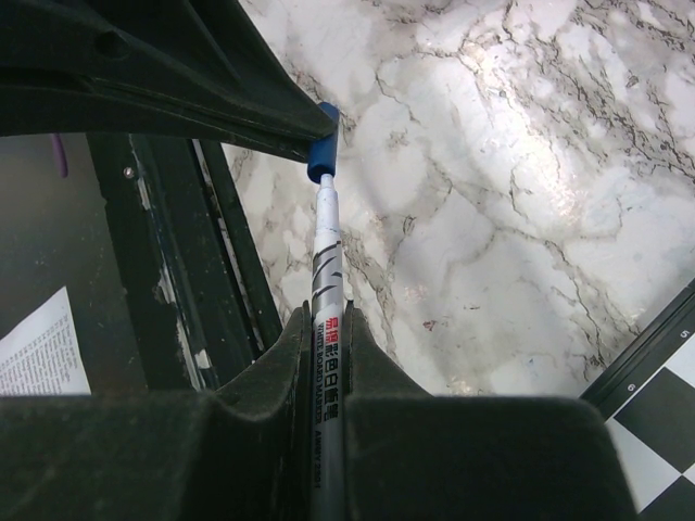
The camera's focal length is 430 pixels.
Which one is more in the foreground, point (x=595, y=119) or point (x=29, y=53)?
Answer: point (x=29, y=53)
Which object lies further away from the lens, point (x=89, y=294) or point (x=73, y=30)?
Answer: point (x=89, y=294)
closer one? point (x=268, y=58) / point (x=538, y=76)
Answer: point (x=268, y=58)
